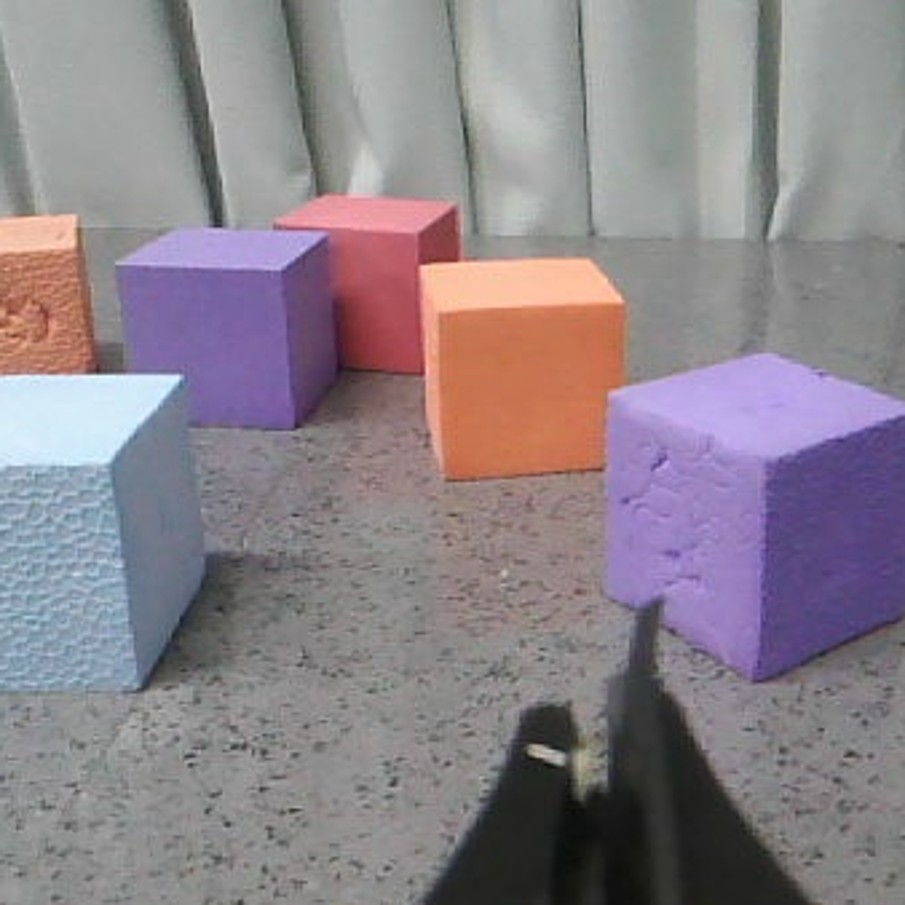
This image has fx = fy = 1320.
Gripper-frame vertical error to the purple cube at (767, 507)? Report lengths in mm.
down 50 mm
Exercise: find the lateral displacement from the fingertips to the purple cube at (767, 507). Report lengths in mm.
right 39 mm
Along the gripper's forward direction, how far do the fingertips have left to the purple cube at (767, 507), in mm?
around 180 mm
